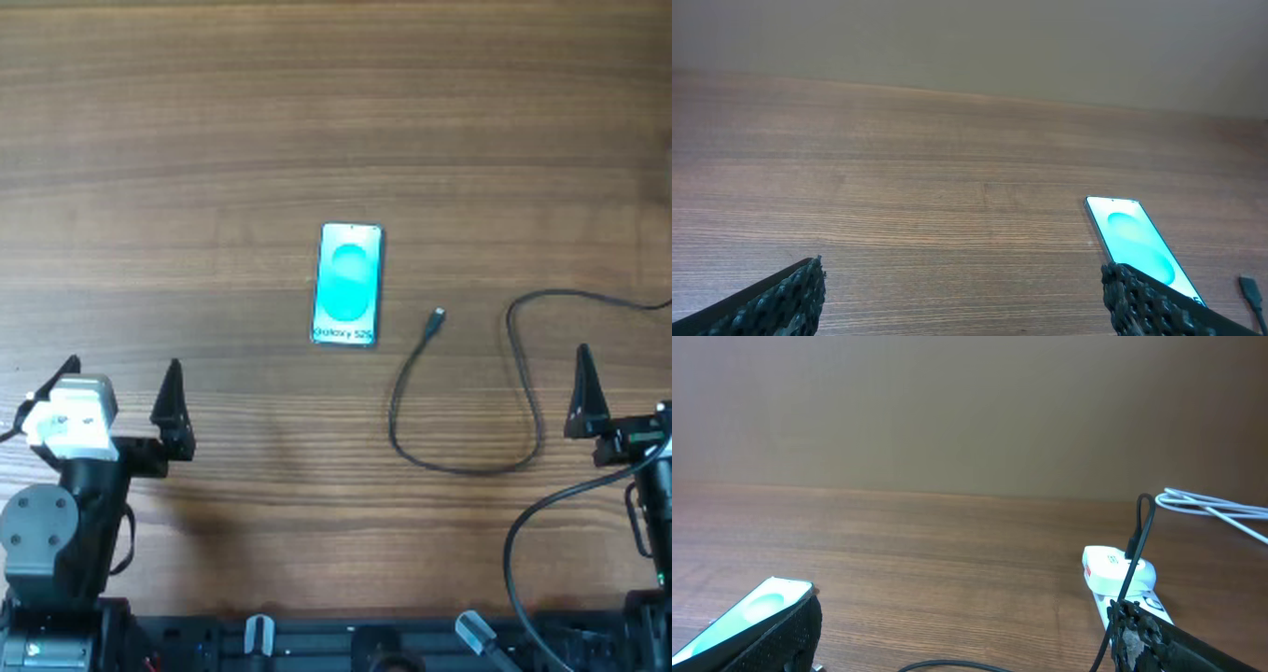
To center the gripper on the white socket at pixel (1119, 573), go left or right?
=> Right.
What distance along the pointing axis separates the jaws from the white socket at pixel (1119, 573), in inches?
=> 7.5 inches.
